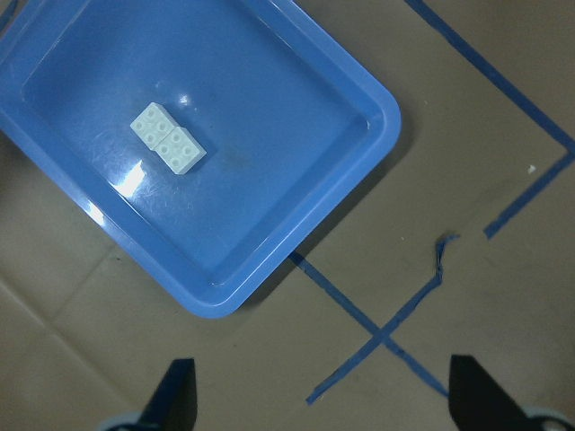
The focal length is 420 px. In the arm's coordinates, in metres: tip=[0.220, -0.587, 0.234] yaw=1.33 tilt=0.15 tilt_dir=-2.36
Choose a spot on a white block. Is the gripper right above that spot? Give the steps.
White block: at (178, 150)
Where the gripper would land: (334, 266)
Gap right in the picture ≈ -0.141 m
Gap up in the picture ≈ 0.112 m
Picture right, in the arm's axes = (cos(yaw), sin(yaw)) = (cos(1.33), sin(1.33)) = (0.238, 0.971)
Picture up, in the arm's axes = (-sin(yaw), cos(yaw)) = (-0.971, 0.238)
Move = gap right × picture right + gap up × picture up = -0.141 × (0.238, 0.971) + 0.112 × (-0.971, 0.238) = (-0.142, -0.110) m
Target = tip + move = (0.220, -0.587) + (-0.142, -0.110) = (0.078, -0.697) m
Distance to move = √((-0.142)² + (-0.110)²) = 0.180 m
Lined up (within 0.02 m)? 0.180 ≥ 0.02, so no
